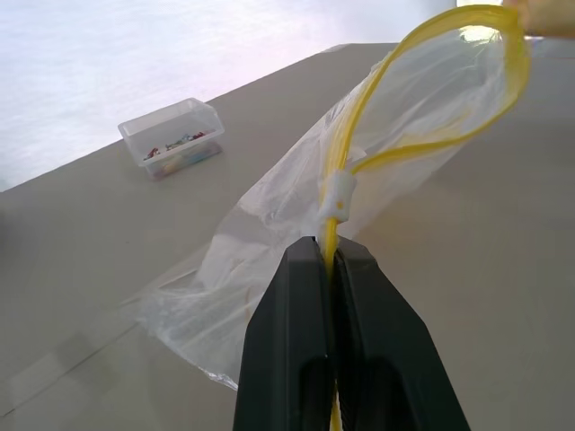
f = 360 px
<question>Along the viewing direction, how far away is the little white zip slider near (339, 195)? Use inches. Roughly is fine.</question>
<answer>4 in.</answer>
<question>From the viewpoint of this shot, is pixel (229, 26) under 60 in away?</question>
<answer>Yes.</answer>
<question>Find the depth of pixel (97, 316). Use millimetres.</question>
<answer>242 mm.</answer>
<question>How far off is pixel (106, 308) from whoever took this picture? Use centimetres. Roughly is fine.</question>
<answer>25 cm.</answer>
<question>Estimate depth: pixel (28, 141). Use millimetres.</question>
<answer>645 mm.</answer>
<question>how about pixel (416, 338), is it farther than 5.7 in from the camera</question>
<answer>No.</answer>
